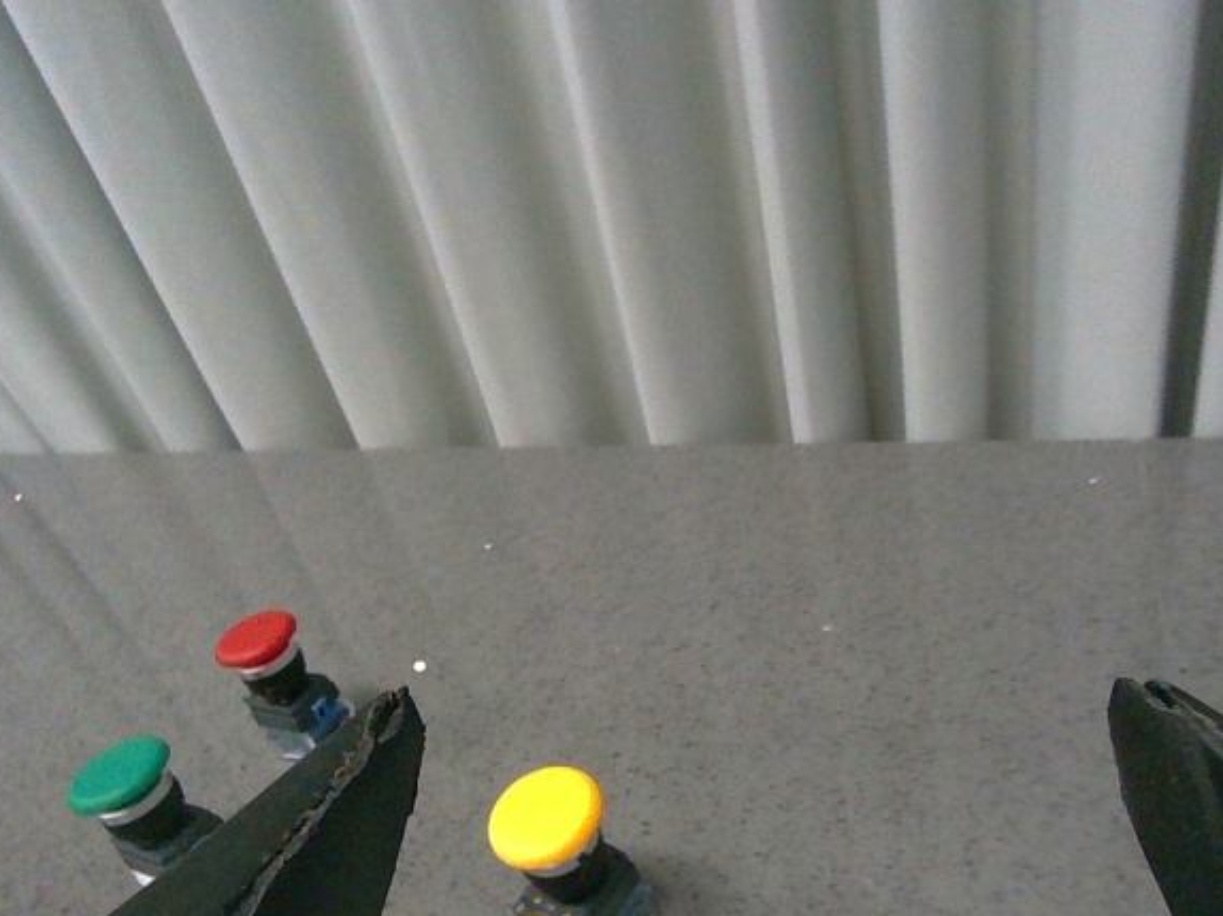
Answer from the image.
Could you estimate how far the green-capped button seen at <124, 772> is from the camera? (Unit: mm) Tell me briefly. The green-capped button seen at <124, 772> sits about 336mm away.
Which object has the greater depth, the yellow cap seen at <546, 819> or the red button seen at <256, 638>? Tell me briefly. I'd go with the red button.
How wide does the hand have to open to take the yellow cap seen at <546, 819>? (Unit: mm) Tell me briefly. 37mm, roughly.
